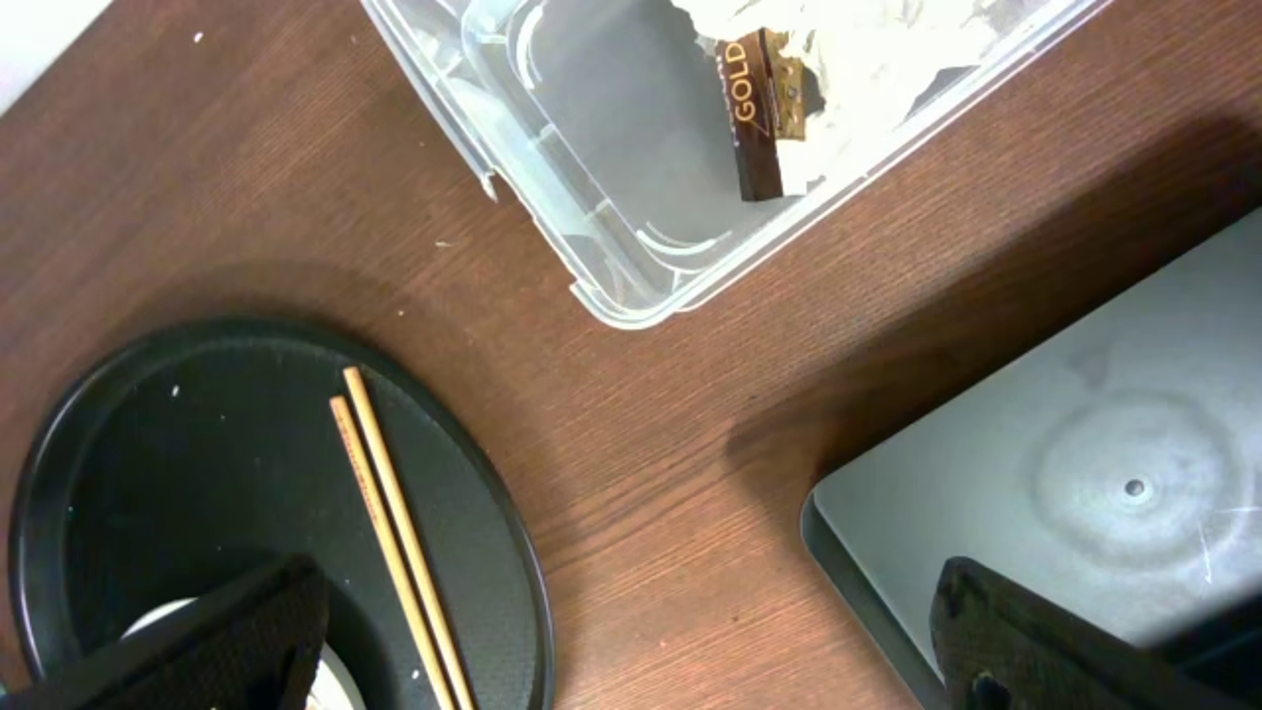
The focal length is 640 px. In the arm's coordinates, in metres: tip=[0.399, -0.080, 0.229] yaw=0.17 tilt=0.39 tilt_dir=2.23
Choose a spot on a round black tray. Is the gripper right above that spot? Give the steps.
Round black tray: pixel (190, 480)
Spot straight below the gripper: (716, 384)
Error right in the image ≈ -0.321 m
Error up in the image ≈ -0.071 m
Image right, in the arm's axes = (cos(yaw), sin(yaw)) = (cos(0.17), sin(0.17)) = (0.986, 0.169)
Image up, in the arm's axes = (-sin(yaw), cos(yaw)) = (-0.169, 0.986)
Move = error right * image right + error up * image up = -0.321 * (0.986, 0.169) + (-0.071) * (-0.169, 0.986) = (-0.305, -0.124) m
New position = tip + move = (0.399, -0.080) + (-0.305, -0.124) = (0.094, -0.204) m
Distance to move = sqrt((-0.305)^2 + (-0.124)^2) = 0.329 m
Lined up (within 0.02 m)? 0.329 >= 0.02, so no
